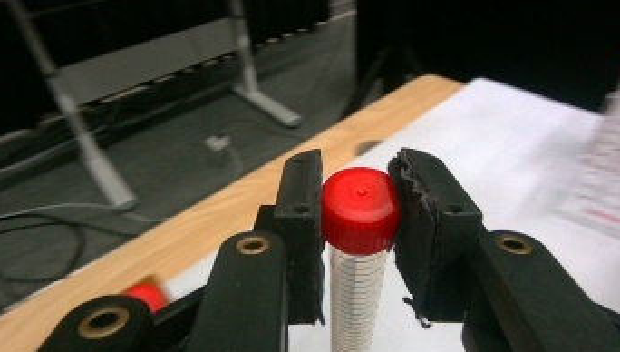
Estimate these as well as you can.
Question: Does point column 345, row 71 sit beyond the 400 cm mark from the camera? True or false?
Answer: False.

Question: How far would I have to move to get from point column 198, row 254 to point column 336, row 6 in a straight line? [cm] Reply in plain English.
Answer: The segment joining point column 198, row 254 and point column 336, row 6 has a length of 261.4 cm.

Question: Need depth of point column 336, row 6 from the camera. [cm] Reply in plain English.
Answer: Point column 336, row 6 lies at roughly 269.2 cm from the camera.

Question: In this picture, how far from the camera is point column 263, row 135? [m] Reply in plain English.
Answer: In camera coordinates, point column 263, row 135 has a depth of 1.685 m.

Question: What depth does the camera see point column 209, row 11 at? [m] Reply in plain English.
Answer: The distance from the camera to point column 209, row 11 is 1.974 m.

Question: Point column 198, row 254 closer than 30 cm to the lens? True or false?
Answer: False.

